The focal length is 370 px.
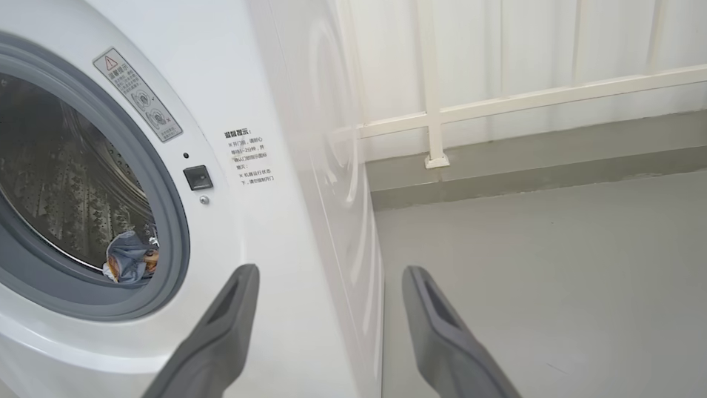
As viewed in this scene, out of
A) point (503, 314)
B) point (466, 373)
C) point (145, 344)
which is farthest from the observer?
point (503, 314)

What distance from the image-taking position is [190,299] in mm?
406

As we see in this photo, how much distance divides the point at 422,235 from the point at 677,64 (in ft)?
2.887

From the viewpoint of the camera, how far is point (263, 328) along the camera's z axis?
38.6 centimetres

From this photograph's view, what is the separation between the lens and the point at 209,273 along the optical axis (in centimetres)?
38.5

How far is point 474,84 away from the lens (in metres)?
1.237

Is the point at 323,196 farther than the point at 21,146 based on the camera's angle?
No

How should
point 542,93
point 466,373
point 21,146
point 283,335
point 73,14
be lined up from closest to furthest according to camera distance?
1. point 466,373
2. point 73,14
3. point 283,335
4. point 21,146
5. point 542,93

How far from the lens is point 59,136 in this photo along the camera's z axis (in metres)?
0.671

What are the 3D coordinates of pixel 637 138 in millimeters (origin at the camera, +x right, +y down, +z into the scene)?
(832, -175, 1151)

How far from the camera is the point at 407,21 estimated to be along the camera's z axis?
3.854ft

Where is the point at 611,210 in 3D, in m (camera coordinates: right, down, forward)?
(0.656, 0.031, 0.976)

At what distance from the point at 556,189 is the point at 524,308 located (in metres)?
0.528

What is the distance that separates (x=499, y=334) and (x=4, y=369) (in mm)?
851

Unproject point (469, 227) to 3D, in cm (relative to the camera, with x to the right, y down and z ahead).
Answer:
(31.8, 8.1, 103.3)

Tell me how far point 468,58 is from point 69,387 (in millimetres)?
1289

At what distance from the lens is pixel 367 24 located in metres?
1.188

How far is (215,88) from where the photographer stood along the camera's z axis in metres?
0.278

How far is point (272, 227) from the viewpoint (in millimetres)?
328

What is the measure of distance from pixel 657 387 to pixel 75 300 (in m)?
0.848

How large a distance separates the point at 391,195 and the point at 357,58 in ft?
1.454

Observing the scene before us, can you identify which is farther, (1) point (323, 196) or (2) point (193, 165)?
(1) point (323, 196)

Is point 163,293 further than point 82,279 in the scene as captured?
No
